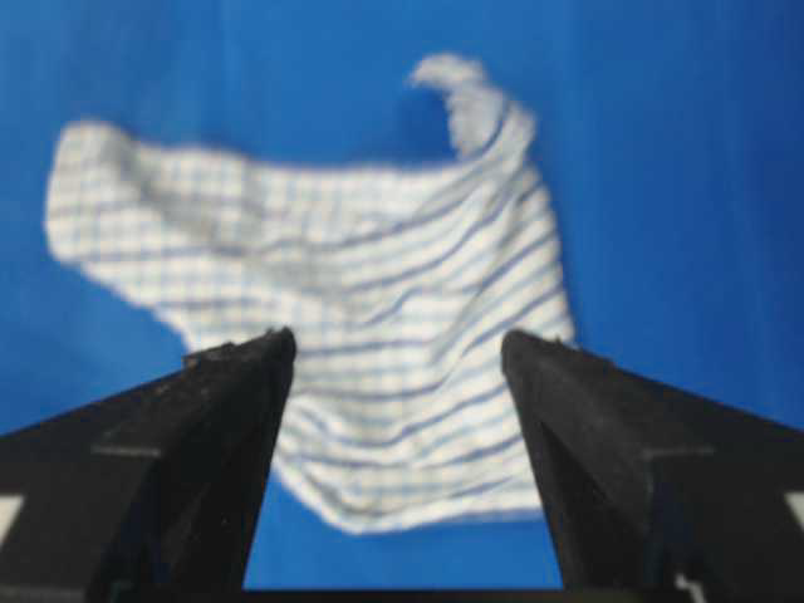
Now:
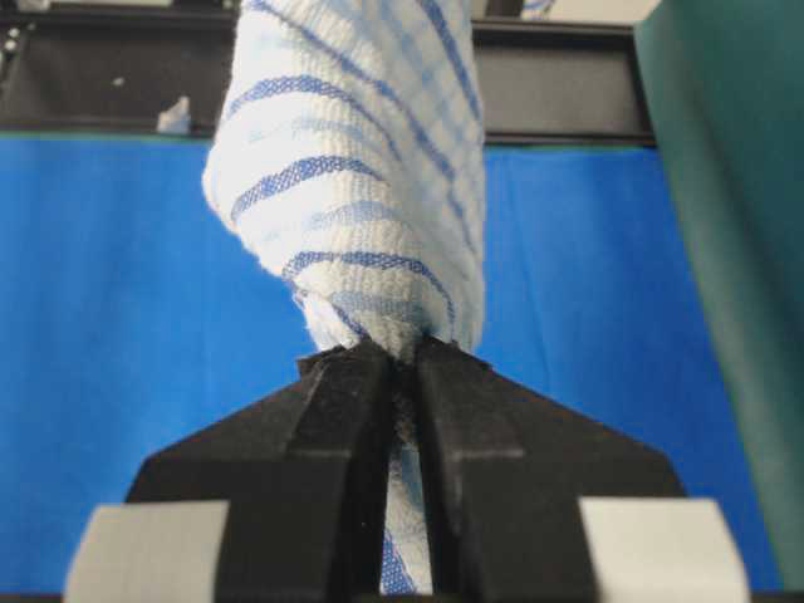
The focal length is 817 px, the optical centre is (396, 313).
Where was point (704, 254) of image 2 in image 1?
out of view
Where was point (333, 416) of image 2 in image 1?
on the gripper
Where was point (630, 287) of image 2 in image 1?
out of view
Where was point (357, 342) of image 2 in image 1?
moved
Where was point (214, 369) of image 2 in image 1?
[256, 79]
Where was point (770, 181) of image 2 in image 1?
out of view
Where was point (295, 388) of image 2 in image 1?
on the gripper
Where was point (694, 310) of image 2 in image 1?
out of view
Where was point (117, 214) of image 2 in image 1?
out of view
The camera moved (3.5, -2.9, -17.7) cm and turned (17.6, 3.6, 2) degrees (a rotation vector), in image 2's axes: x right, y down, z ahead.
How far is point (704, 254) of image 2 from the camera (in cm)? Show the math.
Same point in image 1: out of view, so can't triangulate
Depth by eye ~ 75.7 cm
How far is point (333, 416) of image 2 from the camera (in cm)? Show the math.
Same point in image 1: it moves with the camera, so can't triangulate
Depth by eye ~ 9.9 cm
